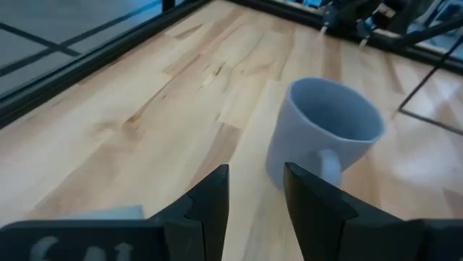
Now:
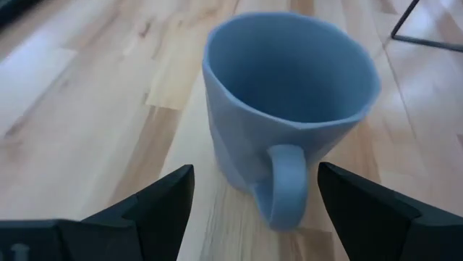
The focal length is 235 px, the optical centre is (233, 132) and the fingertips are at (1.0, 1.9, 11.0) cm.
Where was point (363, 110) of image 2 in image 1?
[374, 139]
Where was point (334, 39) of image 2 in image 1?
[359, 101]
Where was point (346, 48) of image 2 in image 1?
[366, 108]
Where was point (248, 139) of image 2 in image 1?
[307, 144]
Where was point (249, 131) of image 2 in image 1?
[307, 139]
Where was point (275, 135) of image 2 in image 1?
[323, 143]
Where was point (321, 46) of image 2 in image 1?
[351, 104]
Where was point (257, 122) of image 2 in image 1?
[314, 134]
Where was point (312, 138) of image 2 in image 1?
[344, 149]
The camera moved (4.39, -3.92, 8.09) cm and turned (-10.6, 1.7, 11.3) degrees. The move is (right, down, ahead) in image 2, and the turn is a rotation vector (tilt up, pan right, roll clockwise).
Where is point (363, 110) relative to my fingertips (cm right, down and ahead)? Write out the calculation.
Same point in image 1: (374, 139)
Lens distortion: small
With the camera's turn undone = (374, 139) rotated by (10.6, -1.7, -11.3) degrees = (362, 68)
Parallax in y = 68 - 110 = -42 px
Pixels from centre = 68 - 132 = -64 px
Depth = (focal length * move down - pixels from centre * move ahead) / parallax = (235 * (-3.92) - (-64) * 8.09) / (-42) = (-921.2 - (-517.76)) / (-42) = -403.44 / (-42) = 9.6 cm
Right of the camera = (x - centre x) * depth / focal length = (363 - 233) * 9.6 / 235 = 5.3 cm
Down from the camera = (y - centre y) * depth / focal length = (110 - 132) * 9.6 / 235 = -0.9 cm
From the fingertips = (right, down, depth) - fingertips = (5.3, -0.9, 9.6) - (1.0, 1.9, 11.0) = (4.3, -2.8, -1.4) cm
Would the fingertips close on that exact spot? no
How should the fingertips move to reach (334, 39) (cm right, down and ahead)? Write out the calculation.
Same point in image 1: (359, 101)
Lens distortion: small
With the camera's turn undone = (359, 101) rotated by (10.6, -1.7, -11.3) degrees = (343, 31)
Parallax in x = 343 - 334 = 9 px, too small to triangulate
Depth by eye ≈ 13.3 cm
Right of the camera = (x - centre x) * depth / focal length = (334 - 233) * 13.3 / 235 = 5.7 cm
Down from the camera = (y - centre y) * depth / focal length = (39 - 132) * 13.3 / 235 = -5.3 cm
From the fingertips = (right, down, depth) - fingertips = (5.7, -5.3, 13.3) - (1.0, 1.9, 11.0) = (4.7, -7.2, 2.3) cm
Would the fingertips close on that exact spot? no
